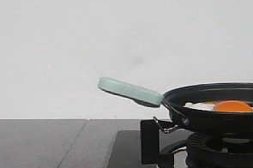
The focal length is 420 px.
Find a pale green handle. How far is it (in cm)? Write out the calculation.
Location: (129, 91)
Edges: (97, 82), (161, 101)
Apparent span = sqrt((161 - 97)^2 + (101 - 82)^2) = 67 px
Actual span ≈ 6.3 cm
Distance = focal length * actual span / apparent span = 420 * 6.3 / 67 = 39.5 cm
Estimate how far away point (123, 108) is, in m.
0.742
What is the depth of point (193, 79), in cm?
72.5
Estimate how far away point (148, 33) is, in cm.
70.3
